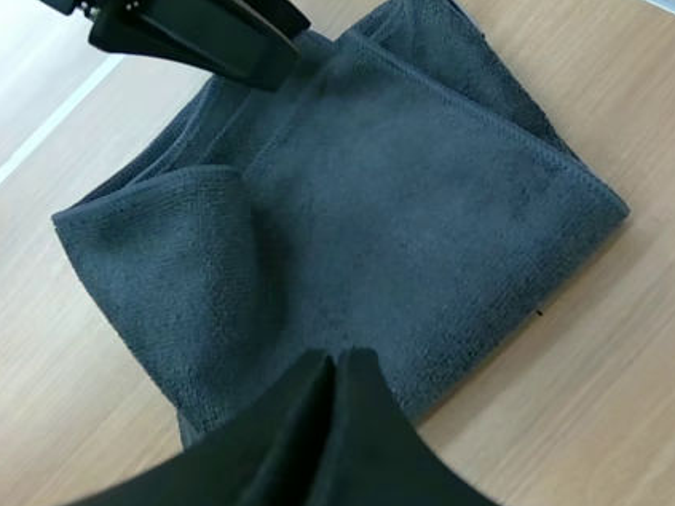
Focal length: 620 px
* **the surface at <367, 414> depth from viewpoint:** 9.0 centimetres
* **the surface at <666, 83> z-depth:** 25.5 centimetres
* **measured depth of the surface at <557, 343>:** 24.1 centimetres
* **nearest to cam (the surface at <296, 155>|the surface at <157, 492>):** The surface at <157, 492>
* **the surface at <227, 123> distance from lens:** 31.9 centimetres
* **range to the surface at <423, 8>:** 30.4 centimetres
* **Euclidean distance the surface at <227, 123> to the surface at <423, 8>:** 11.6 centimetres
